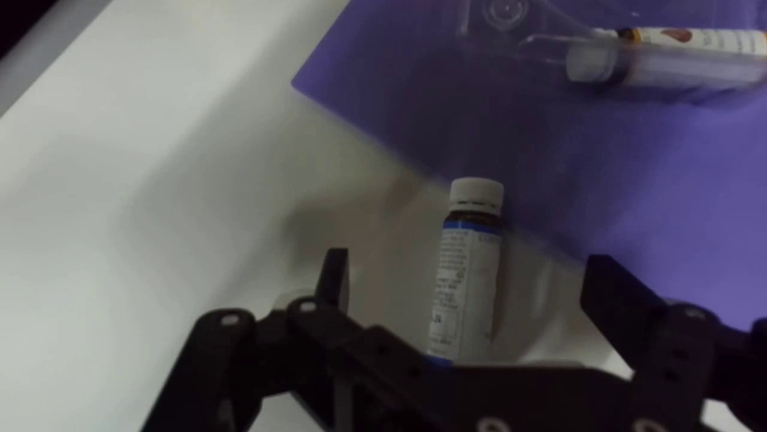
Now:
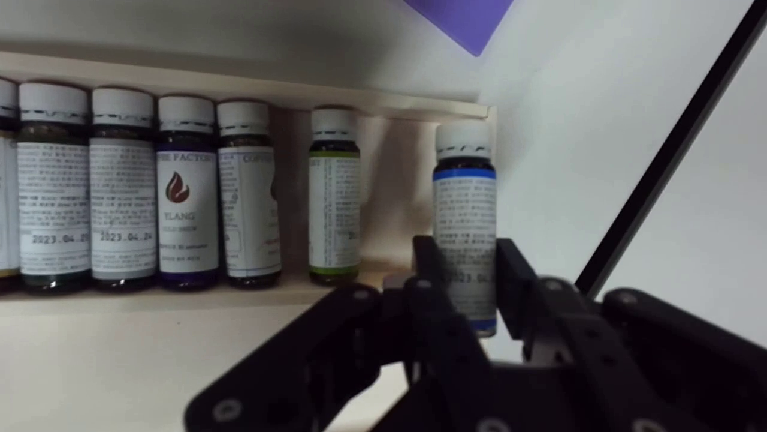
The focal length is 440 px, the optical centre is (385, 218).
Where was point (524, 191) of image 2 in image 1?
out of view
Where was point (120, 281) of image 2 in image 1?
out of view
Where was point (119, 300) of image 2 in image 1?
out of view
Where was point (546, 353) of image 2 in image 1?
on the gripper
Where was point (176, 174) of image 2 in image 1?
out of view
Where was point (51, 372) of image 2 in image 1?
out of view
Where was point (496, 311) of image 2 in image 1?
on the gripper
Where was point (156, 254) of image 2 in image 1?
out of view
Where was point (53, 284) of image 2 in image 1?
out of view
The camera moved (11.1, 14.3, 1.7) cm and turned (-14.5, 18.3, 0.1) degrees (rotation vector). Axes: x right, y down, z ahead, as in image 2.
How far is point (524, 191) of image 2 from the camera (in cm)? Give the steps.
Same point in image 1: out of view, so can't triangulate
Depth ≈ 25.1 cm
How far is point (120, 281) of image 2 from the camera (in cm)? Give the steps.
Same point in image 1: out of view, so can't triangulate
Depth ≈ 17.6 cm
